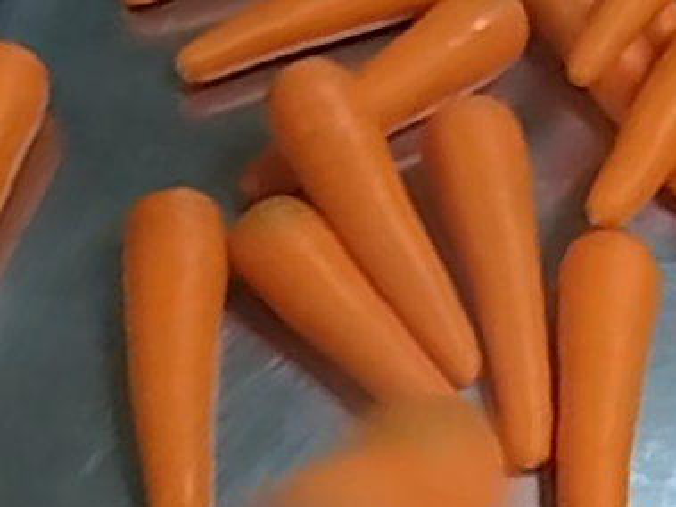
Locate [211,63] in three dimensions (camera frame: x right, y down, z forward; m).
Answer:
(-0.064, -0.097, 0.694)

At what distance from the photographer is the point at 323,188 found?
623 mm

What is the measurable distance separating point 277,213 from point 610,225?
15.8 cm

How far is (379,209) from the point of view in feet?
2.04

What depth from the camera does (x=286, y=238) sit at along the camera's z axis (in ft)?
1.98

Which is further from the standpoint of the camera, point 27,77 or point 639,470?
point 27,77

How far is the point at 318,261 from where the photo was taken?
1.960ft

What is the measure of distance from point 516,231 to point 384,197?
66 millimetres

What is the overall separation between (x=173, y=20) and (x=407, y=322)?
0.24 meters

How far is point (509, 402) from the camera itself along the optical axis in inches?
23.96

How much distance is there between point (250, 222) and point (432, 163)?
0.10 meters

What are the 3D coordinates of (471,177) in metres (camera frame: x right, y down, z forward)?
(0.065, -0.037, 0.648)

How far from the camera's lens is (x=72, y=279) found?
0.65 m

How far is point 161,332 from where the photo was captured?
58.9cm

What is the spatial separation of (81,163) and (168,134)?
0.158 ft

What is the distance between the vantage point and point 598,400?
592mm

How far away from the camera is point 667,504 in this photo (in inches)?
23.46

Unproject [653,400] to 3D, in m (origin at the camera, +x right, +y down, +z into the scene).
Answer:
(0.148, 0.069, 0.622)

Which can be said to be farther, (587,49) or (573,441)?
(587,49)

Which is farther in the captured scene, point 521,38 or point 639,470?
point 521,38

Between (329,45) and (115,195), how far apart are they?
13.7 centimetres
